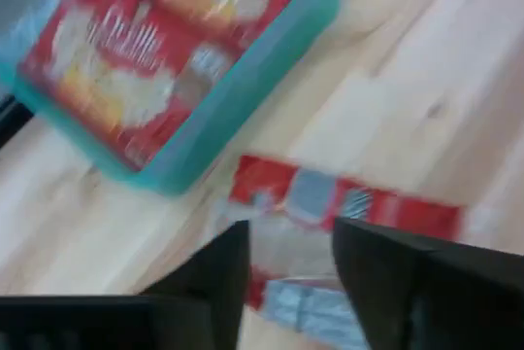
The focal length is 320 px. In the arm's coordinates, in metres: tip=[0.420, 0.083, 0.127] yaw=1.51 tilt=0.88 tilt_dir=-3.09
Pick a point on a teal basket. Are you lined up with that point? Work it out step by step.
Teal basket: at (191, 150)
Spot straight below the gripper: (296, 287)
Offset right in the picture ≈ -0.067 m
Offset up in the picture ≈ 0.087 m
Picture right, in the arm's axes = (cos(yaw), sin(yaw)) = (cos(1.51), sin(1.51)) = (0.061, 0.998)
Picture up, in the arm's axes = (-sin(yaw), cos(yaw)) = (-0.998, 0.061)
Move = offset right × picture right + offset up × picture up = -0.067 × (0.061, 0.998) + 0.087 × (-0.998, 0.061) = (-0.091, -0.062) m
New position = tip + move = (0.420, 0.083) + (-0.091, -0.062) = (0.329, 0.021) m
Distance to move = √((-0.091)² + (-0.062)²) = 0.110 m
Lined up (within 0.02 m)? 0.110 ≥ 0.02, so no
